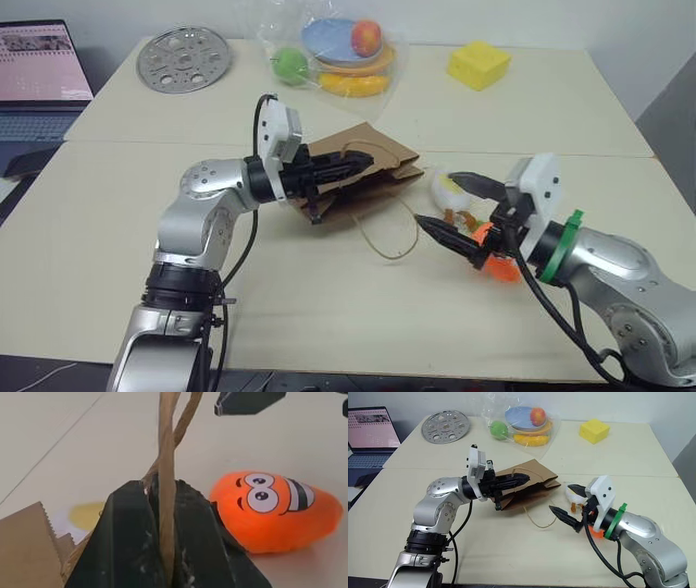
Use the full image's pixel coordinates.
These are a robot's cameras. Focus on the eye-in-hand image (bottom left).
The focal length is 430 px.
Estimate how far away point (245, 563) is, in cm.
6.7
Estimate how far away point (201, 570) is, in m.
0.063
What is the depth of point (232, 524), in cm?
29.5
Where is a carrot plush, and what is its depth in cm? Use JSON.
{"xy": [276, 511], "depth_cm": 28.7}
